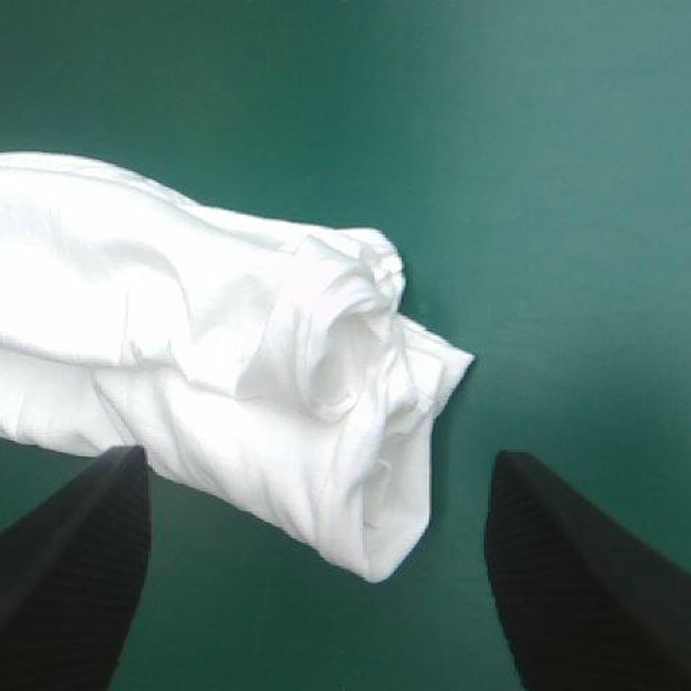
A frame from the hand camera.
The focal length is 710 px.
### Tell me the sideways offset of the T-shirt near (141, 318) relative to the end effector. Answer in meters. Round it.
0.06 m left

### i need the depth for the T-shirt near (141, 318)
Answer in meters. Round it.
around 0.23 m

